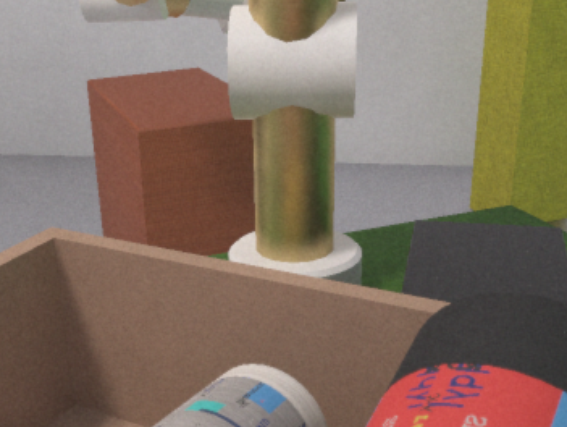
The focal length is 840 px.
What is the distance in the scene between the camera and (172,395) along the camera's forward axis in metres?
0.49

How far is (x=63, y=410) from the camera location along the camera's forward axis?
519mm

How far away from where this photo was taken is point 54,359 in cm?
50.4

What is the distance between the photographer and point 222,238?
4.344 feet
